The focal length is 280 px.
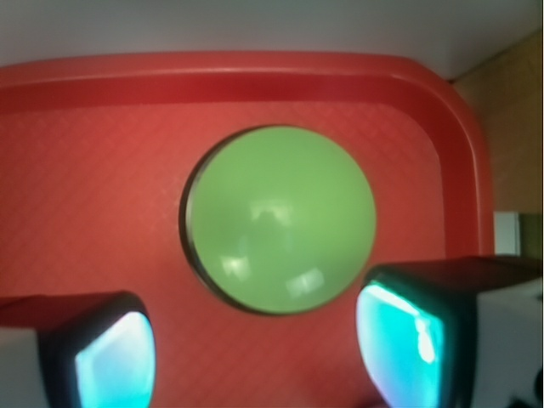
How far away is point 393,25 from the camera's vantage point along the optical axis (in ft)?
0.360

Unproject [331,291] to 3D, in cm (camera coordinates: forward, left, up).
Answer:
(10.7, -2.8, -3.2)

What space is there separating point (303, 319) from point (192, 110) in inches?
4.67

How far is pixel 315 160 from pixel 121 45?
3.77 inches

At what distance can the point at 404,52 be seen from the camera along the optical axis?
0.126 metres

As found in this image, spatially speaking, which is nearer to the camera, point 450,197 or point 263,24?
point 263,24

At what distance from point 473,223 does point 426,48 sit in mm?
88

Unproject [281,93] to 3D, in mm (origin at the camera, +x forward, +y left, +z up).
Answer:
(136, -12, 56)

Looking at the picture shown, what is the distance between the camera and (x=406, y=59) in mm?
130

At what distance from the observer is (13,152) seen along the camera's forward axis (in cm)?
12.7

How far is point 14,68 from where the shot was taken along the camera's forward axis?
0.115 m

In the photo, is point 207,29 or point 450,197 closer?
point 207,29

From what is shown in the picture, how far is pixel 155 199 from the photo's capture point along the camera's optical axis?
0.442ft

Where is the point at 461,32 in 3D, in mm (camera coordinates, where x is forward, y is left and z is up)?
(111, -89, 76)

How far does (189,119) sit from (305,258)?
8.8 centimetres

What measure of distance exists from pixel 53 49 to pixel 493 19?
18.7 cm

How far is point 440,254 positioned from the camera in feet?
0.483

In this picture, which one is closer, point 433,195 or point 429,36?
point 429,36

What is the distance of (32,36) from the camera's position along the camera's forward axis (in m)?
0.103

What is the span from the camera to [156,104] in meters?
0.136

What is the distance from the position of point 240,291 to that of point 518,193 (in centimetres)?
13.4
